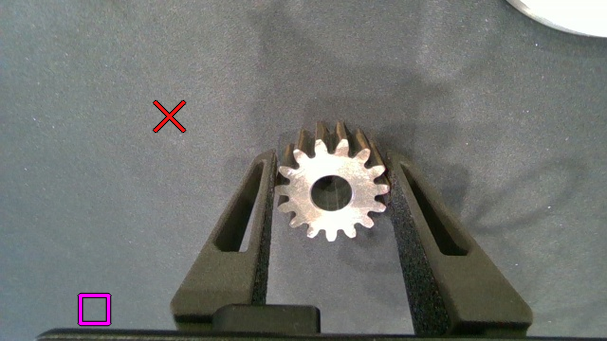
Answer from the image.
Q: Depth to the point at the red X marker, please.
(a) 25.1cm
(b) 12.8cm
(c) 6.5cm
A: (b)
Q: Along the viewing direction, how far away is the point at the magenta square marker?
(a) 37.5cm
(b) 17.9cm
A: (b)
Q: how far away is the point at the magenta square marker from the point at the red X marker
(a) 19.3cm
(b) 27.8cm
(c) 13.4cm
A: (c)
